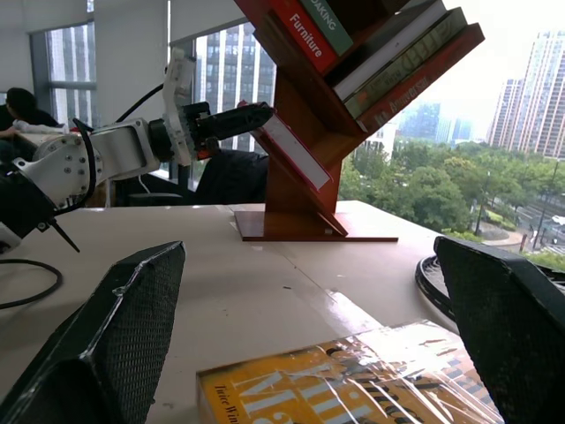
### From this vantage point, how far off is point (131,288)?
2.7 in.

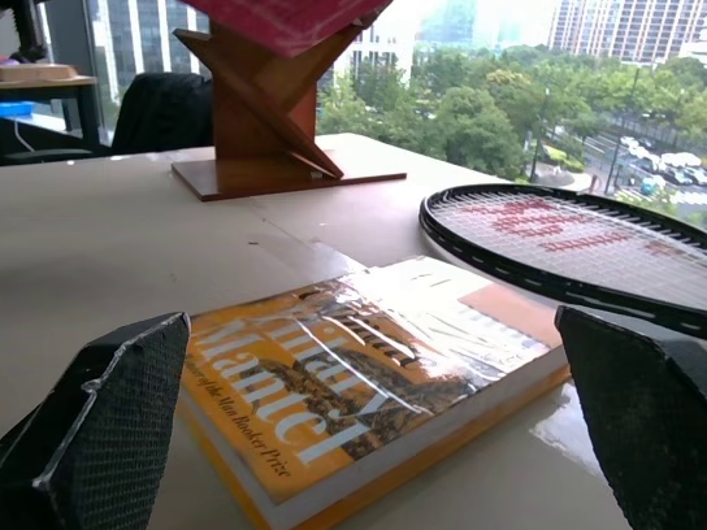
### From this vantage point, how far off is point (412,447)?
8.8 in.

